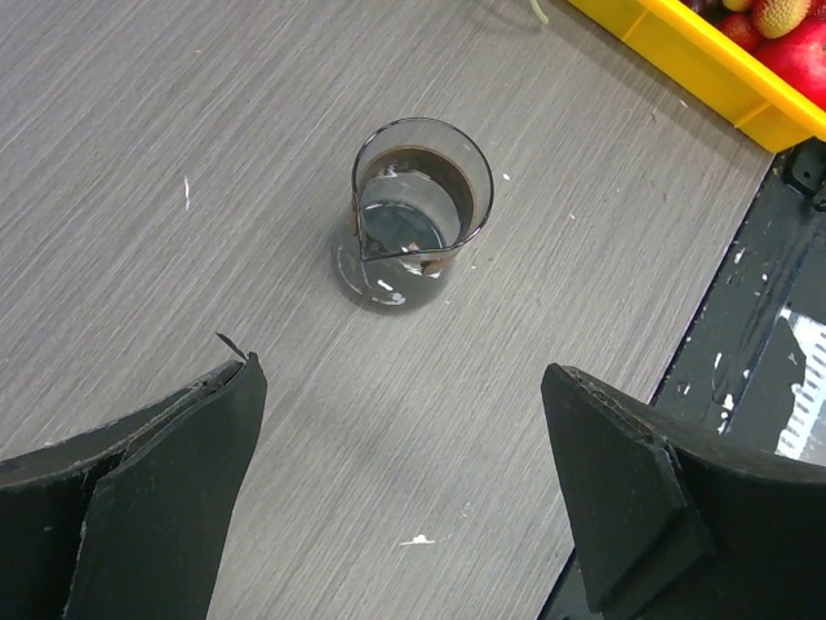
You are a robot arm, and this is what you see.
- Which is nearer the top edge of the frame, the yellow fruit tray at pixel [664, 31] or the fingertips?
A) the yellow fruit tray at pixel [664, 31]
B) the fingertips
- A) the yellow fruit tray at pixel [664, 31]
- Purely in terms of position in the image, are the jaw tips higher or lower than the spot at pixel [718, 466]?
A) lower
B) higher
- B) higher
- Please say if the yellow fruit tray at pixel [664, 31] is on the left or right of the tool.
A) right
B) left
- A) right
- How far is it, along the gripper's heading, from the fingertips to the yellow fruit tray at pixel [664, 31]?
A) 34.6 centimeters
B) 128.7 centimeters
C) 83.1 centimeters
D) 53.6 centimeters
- A) 34.6 centimeters
